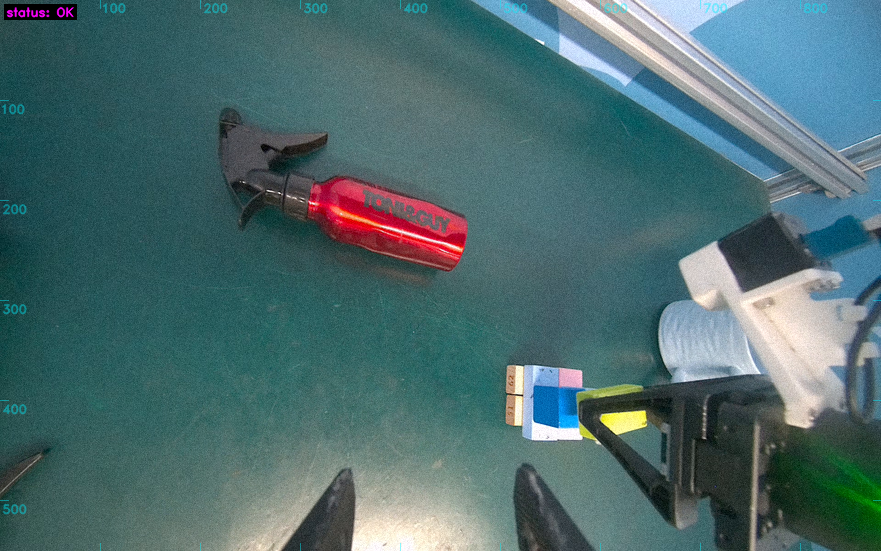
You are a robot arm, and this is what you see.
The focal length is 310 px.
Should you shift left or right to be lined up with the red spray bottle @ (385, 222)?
Left.
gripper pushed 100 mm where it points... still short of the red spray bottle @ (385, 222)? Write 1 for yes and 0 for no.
1
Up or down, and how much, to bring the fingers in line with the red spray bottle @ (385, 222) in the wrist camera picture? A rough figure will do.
37 mm up.
